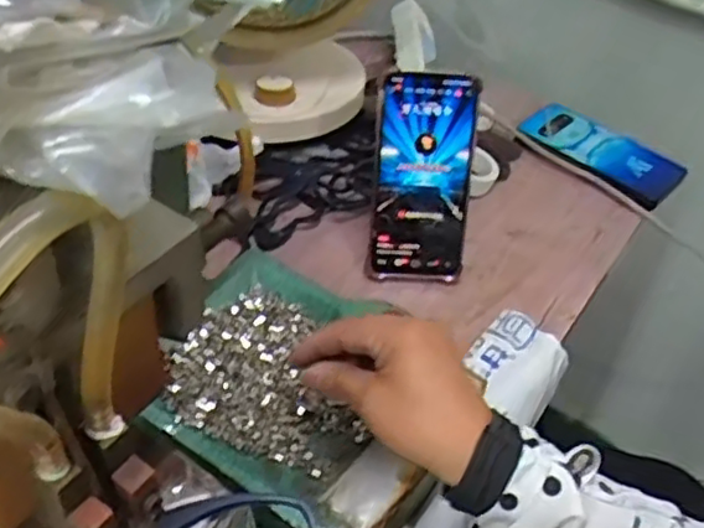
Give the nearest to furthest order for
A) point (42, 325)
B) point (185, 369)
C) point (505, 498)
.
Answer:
point (42, 325) < point (505, 498) < point (185, 369)

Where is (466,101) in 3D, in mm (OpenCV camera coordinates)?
(88, -125, 587)

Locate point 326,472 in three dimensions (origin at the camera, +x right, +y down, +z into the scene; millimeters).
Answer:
(-15, 121, 440)

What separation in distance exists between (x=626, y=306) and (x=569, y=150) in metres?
0.375

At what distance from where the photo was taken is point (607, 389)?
1249 mm

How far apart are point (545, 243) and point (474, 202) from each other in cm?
7.7

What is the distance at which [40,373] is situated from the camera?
0.199m

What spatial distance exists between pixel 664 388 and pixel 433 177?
765 millimetres

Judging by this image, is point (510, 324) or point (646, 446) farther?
point (646, 446)

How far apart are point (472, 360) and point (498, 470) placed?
0.657 feet

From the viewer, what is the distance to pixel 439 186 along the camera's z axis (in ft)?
2.012

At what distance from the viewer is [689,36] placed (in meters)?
0.953

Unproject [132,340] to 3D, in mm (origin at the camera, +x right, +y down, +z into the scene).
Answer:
(-70, 24, 240)

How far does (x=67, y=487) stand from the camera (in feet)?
0.735

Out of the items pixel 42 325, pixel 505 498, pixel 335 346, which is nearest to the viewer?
pixel 42 325

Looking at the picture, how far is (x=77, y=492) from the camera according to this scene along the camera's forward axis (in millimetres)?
226

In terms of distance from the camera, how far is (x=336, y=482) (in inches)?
16.97

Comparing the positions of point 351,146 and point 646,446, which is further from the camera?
point 646,446

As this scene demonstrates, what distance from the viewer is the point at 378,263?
634mm

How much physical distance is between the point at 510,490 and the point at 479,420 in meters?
0.036

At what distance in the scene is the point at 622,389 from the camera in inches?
48.52

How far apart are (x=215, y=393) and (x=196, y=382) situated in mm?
14

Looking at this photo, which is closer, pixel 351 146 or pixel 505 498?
pixel 505 498
